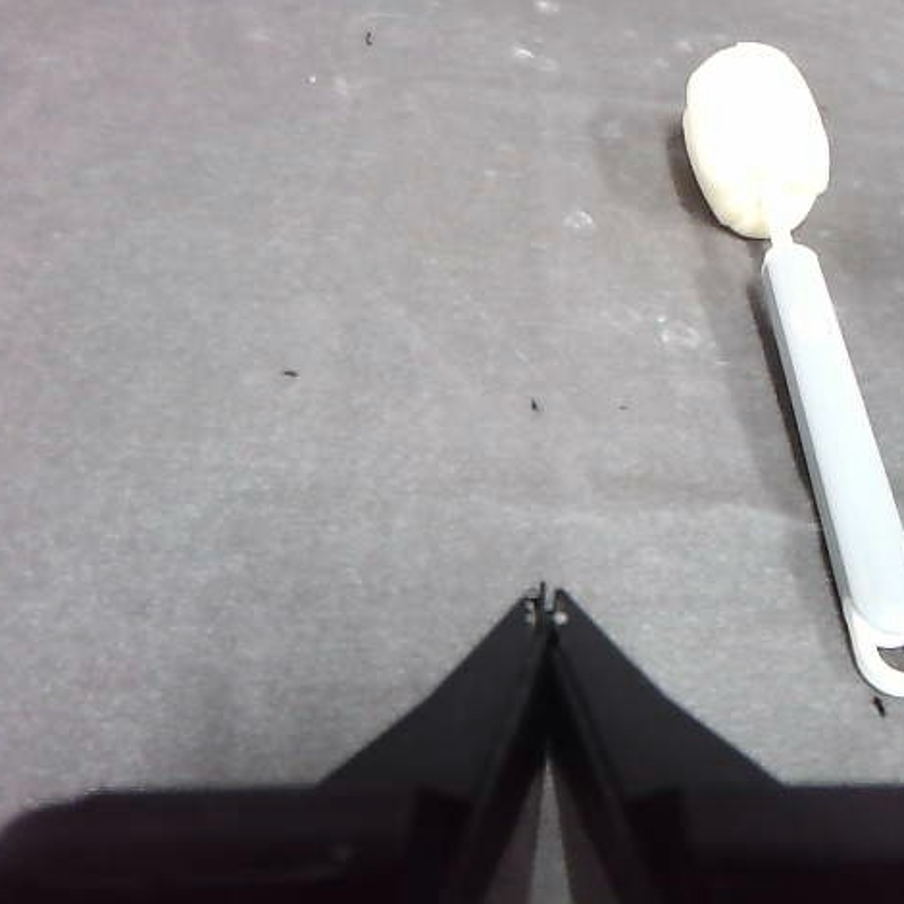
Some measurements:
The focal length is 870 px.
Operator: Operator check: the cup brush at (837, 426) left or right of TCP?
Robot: Right
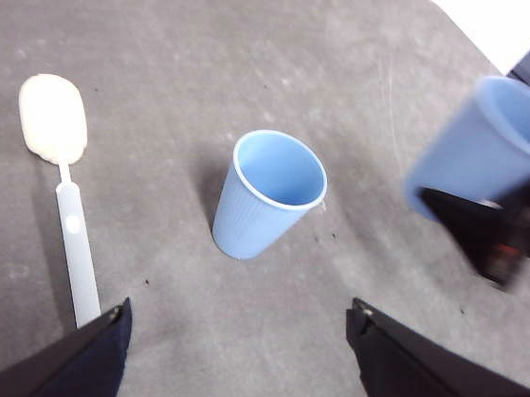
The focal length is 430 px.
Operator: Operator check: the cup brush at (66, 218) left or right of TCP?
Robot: Left
